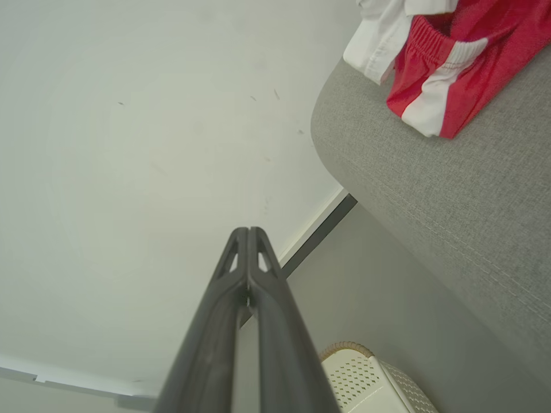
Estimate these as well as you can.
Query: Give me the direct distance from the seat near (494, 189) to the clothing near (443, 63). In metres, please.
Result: 0.086 metres
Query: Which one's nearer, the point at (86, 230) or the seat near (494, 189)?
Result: the seat near (494, 189)
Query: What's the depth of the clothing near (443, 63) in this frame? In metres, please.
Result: 0.189 metres
